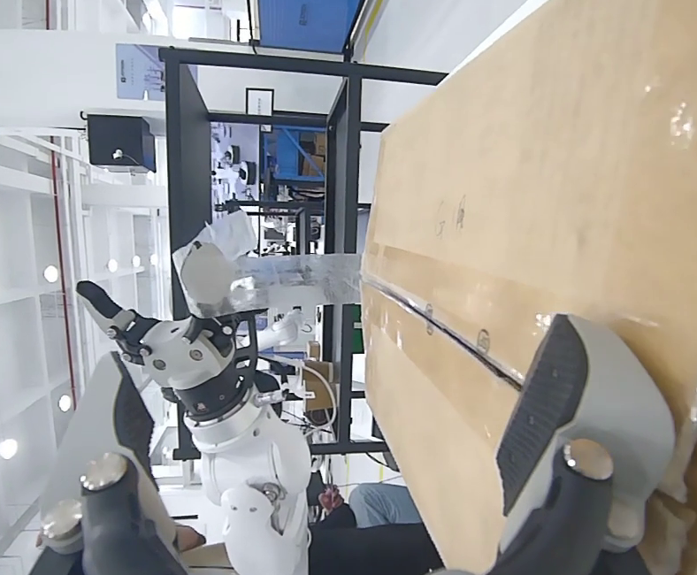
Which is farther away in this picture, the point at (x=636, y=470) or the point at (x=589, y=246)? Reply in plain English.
For the point at (x=636, y=470) versus the point at (x=589, y=246), the deeper object is the point at (x=589, y=246).
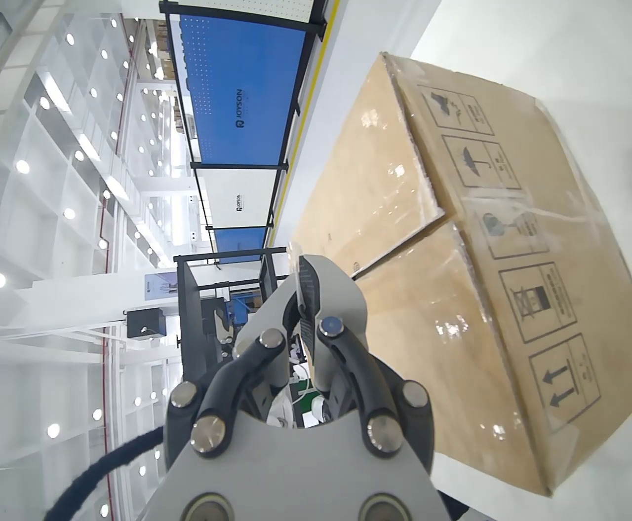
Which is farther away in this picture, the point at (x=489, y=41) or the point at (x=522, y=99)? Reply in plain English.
For the point at (x=489, y=41) versus the point at (x=522, y=99), the deeper object is the point at (x=489, y=41).
